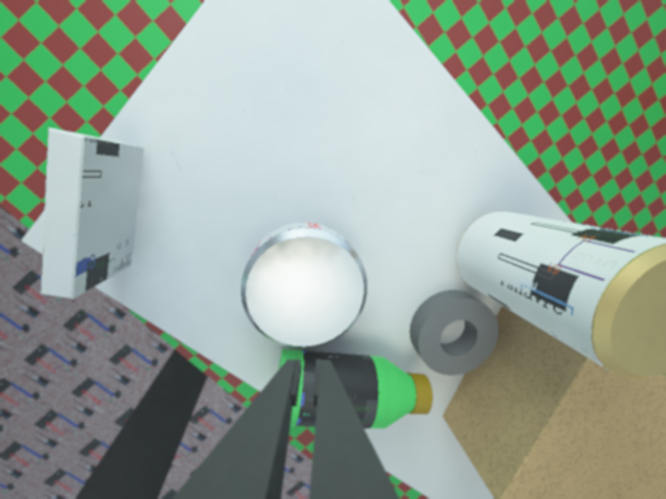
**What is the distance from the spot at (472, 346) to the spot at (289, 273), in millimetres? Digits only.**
164

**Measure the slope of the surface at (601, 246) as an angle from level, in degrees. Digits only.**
90

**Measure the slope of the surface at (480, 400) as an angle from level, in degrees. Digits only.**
90

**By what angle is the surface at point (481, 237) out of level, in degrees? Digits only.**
90

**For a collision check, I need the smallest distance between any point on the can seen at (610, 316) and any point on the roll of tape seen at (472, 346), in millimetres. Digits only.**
7

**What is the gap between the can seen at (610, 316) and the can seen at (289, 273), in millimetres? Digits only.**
79

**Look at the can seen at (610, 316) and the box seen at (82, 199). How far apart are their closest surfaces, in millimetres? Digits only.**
233

